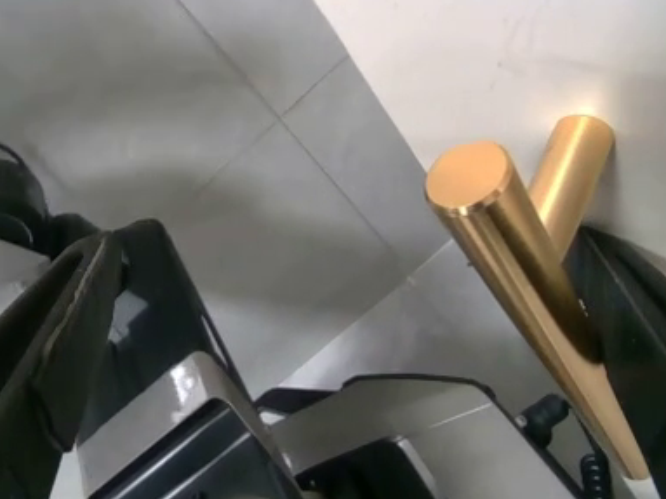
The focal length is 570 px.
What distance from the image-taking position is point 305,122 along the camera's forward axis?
26.78 inches

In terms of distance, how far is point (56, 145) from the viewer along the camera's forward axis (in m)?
0.596

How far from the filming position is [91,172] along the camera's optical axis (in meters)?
0.630

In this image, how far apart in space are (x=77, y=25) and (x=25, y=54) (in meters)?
0.059

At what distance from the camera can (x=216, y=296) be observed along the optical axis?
80.9cm

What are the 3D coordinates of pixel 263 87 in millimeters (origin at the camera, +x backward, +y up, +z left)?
(-633, 180, 79)

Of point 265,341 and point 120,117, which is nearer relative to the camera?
point 120,117

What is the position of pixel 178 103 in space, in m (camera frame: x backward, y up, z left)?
(-0.611, 0.158, 0.169)

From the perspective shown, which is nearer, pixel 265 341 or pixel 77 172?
pixel 77 172

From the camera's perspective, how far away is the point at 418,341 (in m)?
0.892

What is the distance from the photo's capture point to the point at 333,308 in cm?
90.4

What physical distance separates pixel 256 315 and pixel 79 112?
0.397 m

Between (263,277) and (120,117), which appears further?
(263,277)

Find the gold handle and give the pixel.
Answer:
(531, 247)

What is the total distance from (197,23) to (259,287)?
0.387 meters

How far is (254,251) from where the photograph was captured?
0.783 metres

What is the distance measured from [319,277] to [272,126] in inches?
10.58

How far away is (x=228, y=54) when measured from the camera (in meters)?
0.594
